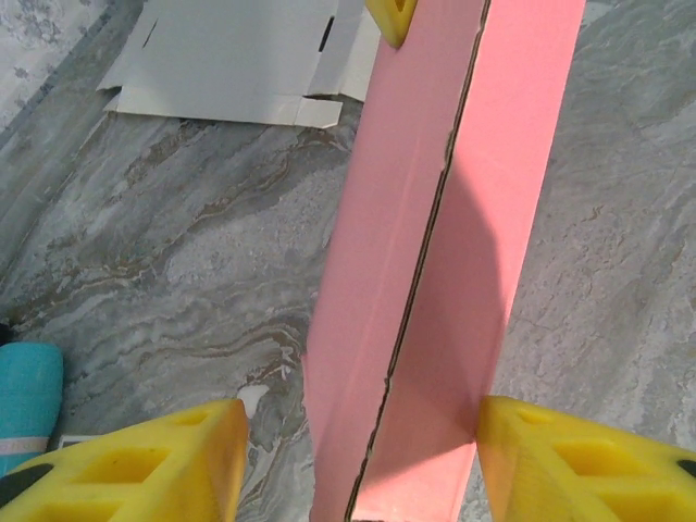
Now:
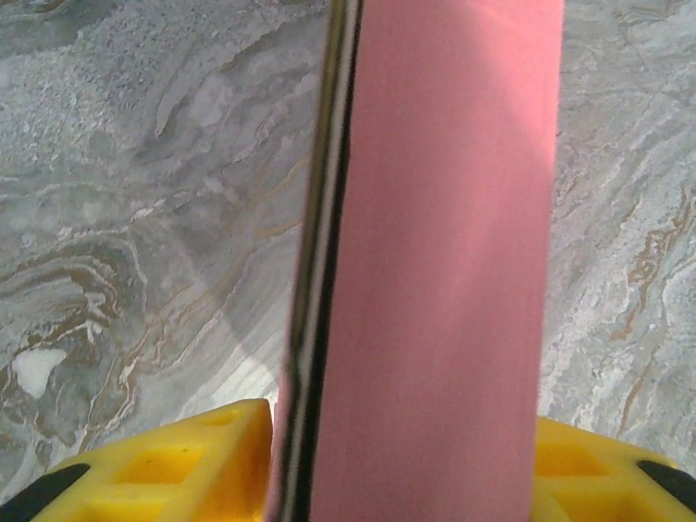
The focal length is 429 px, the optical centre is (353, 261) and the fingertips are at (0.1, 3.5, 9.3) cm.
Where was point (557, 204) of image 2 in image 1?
[611, 255]
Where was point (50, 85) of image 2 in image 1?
[264, 228]
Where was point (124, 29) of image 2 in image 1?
[304, 192]
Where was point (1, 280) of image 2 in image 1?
[233, 342]
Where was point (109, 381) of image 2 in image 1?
[295, 405]
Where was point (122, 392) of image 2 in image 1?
[303, 412]
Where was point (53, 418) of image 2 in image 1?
[259, 432]
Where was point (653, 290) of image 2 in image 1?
out of view
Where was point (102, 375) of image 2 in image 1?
[290, 401]
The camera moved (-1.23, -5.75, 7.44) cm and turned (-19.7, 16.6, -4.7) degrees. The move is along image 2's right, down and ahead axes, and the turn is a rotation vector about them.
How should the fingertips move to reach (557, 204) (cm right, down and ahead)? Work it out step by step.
Same point in image 1: (611, 255)
Lens distortion: small
With the camera's turn undone = (611, 255) rotated by (19.7, -16.6, 4.7) degrees = (477, 126)
Parallax in x = 477 - 557 = -80 px
Pixels from centre = 477 - 353 = 124 px
Depth = (focal length · move right - pixels from centre · move ahead) / parallax = (429 · (-1.23) - 124 · 7.44) / (-80) = (-527.67 - 922.56) / (-80) = -1450.23 / (-80) = 18.1 cm
Right of the camera = (x - centre x) · depth / focal length = (557 - 353) · 18.1 / 429 = 8.6 cm
Down from the camera = (y - centre y) · depth / focal length = (204 - 261) · 18.1 / 429 = -2.4 cm
Offset = (right, down, depth) - fingertips = (8.6, -2.4, 18.1) - (0.1, 3.5, 9.3) = (8.5, -5.9, 8.8) cm
Would the fingertips close on that exact spot? no
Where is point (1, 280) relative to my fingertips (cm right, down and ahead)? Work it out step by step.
Same point in image 1: (233, 342)
Lens distortion: small
With the camera's turn undone = (233, 342) rotated by (19.7, -16.6, 4.7) degrees = (81, 176)
Parallax in y = 176 - 280 = -104 px
Pixels from centre = 176 - 261 = -85 px
Depth = (focal length · move down - pixels from centre · move ahead) / parallax = (429 · (-5.75) - (-85) · 7.44) / (-104) = (-2466.75 - (-632.4)) / (-104) = -1834.35 / (-104) = 17.6 cm
Right of the camera ≈ -14.7 cm
Down from the camera ≈ 0.8 cm
Offset = (right, down, depth) - fingertips = (-14.7, 0.8, 17.6) - (0.1, 3.5, 9.3) = (-14.8, -2.7, 8.3) cm
Would the fingertips close on that exact spot? no
